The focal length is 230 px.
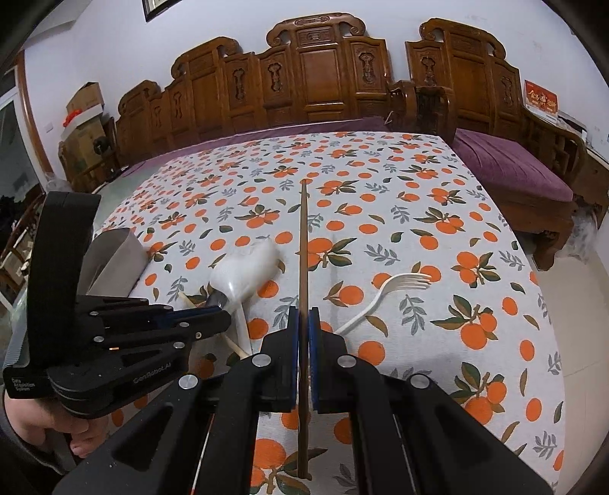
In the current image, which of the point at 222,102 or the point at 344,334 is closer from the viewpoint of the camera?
the point at 344,334

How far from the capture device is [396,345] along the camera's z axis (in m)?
0.16

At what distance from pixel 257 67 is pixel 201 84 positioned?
386 mm

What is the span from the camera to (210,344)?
0.611 feet

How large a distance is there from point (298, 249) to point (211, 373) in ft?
0.50

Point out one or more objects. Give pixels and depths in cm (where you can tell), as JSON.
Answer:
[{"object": "white plastic fork", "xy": [394, 282], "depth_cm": 20.3}, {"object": "dark brown chopstick", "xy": [303, 236]}, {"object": "purple-cushioned bench", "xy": [510, 164]}, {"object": "orange-patterned cloth", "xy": [419, 213], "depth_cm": 26.7}]

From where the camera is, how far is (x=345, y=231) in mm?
261

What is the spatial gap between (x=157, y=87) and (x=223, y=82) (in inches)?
23.58

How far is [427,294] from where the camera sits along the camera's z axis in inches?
7.36

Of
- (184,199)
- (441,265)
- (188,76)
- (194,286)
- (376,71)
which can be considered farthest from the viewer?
(188,76)

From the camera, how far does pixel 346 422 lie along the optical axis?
0.420 ft

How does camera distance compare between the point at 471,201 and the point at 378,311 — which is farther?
the point at 471,201

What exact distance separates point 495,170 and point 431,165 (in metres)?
0.40

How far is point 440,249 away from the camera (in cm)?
22.0

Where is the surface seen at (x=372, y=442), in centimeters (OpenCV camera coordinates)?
(1.7, 4.6, 4.3)

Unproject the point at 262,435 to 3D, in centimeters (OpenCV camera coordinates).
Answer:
(-2.9, 12.5, 12.8)

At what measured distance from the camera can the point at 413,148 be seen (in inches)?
16.48

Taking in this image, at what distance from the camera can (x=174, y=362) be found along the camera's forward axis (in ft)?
0.33
